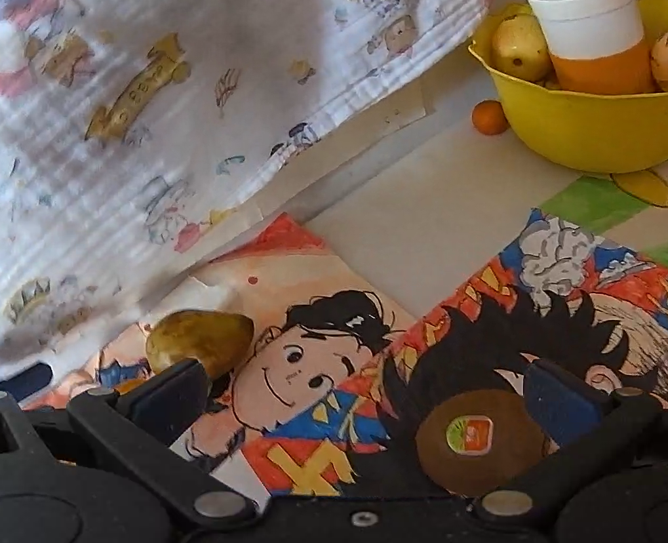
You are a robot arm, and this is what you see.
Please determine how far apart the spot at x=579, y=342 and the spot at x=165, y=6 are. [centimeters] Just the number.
30.7
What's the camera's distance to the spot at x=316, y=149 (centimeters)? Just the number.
38.3
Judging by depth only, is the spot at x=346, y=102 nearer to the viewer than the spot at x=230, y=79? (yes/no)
no
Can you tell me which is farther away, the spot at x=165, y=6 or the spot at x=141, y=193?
spot at x=141, y=193
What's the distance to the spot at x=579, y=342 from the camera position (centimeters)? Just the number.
26.8
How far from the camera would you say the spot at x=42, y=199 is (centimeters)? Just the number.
23.5
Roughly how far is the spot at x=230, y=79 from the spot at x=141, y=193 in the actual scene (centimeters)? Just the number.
9.3
